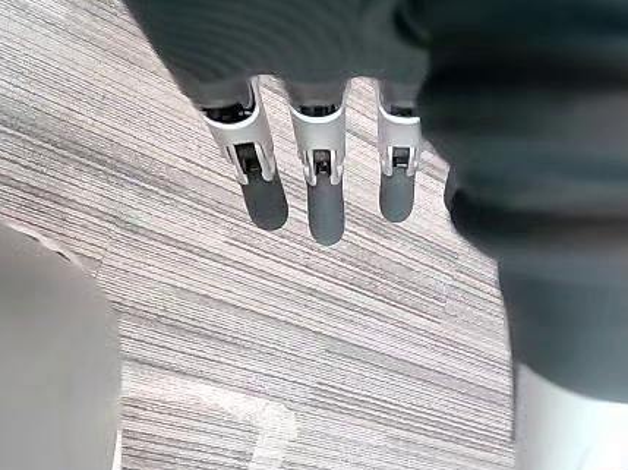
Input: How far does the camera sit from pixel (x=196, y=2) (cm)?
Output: 7.3
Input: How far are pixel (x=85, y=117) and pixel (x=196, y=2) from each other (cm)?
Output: 51.0
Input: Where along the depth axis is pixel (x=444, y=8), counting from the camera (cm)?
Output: 5.4
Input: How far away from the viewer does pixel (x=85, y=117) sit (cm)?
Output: 52.2
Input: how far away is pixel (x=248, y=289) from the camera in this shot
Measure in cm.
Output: 54.6
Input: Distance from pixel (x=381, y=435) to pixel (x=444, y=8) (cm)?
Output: 60.6
